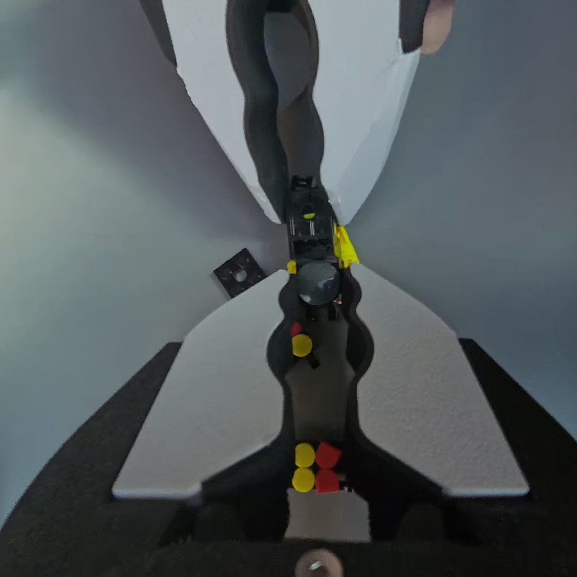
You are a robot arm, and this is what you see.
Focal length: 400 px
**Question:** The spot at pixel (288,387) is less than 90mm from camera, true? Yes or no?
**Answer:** No

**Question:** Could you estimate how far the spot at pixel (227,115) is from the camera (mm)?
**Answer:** 125mm

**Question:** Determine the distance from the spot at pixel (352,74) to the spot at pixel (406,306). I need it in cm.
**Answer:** 6.1cm

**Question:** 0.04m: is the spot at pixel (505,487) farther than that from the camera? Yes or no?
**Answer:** Yes

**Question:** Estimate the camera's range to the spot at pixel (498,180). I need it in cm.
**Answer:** 14.8cm

